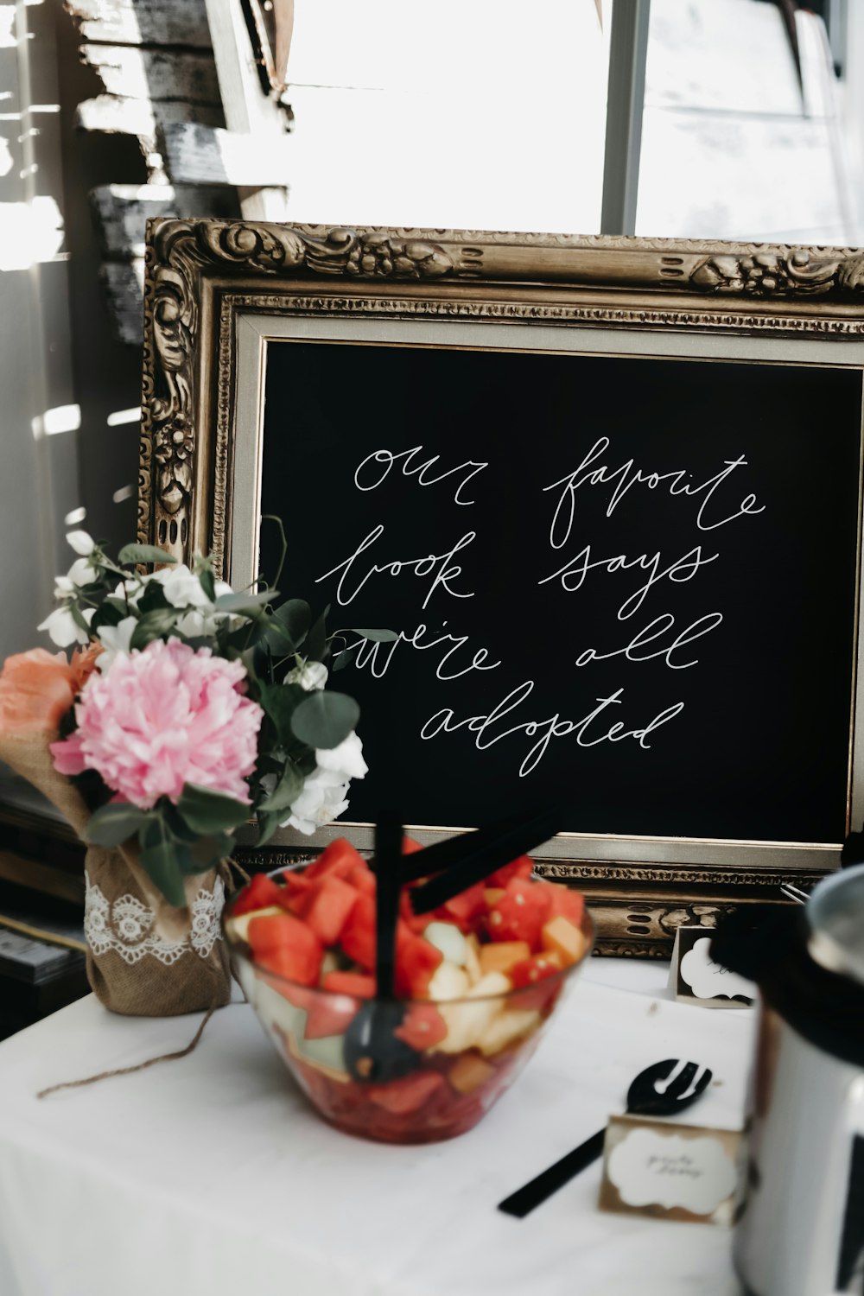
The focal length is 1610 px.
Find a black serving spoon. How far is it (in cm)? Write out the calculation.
Position in the image: (383, 1010)
Edge pixels: (378, 1083), (390, 821)
Size in pixels = √((390 − 378)² + (1083 − 821)²) = 262 px
Actual size ≈ 17.0 cm
Distance from the camera = focal length × actual size / size in pixels = 1610 × 17.0 / 262 = 104.5 cm
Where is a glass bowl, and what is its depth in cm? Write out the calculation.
Position in the image: (407, 1044)
Edge pixels: (267, 1033), (529, 1057)
Size in pixels = √((529 − 267)² + (1057 − 1033)²) = 263 px
Actual size ≈ 17.4 cm
Distance from the camera = focal length × actual size / size in pixels = 1610 × 17.4 / 263 = 106.5 cm
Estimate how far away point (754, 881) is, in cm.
139.6
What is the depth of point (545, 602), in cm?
141.0
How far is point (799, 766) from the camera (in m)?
1.40
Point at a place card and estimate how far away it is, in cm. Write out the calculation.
Position in the image: (671, 1171)
Edge pixels: (604, 1160), (741, 1181)
Size in pixels = √((741 − 604)² + (1181 − 1160)²) = 139 px
Actual size ≈ 9.1 cm
Distance from the camera = focal length × actual size / size in pixels = 1610 × 9.1 / 139 = 105.4 cm
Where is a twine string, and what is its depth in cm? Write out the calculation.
Position in the image: (137, 1064)
Edge pixels: (36, 1096), (215, 1010)
Size in pixels = √((215 − 36)² + (1096 − 1010)²) = 199 px
Actual size ≈ 14.6 cm
Distance from the camera = focal length × actual size / size in pixels = 1610 × 14.6 / 199 = 118.1 cm
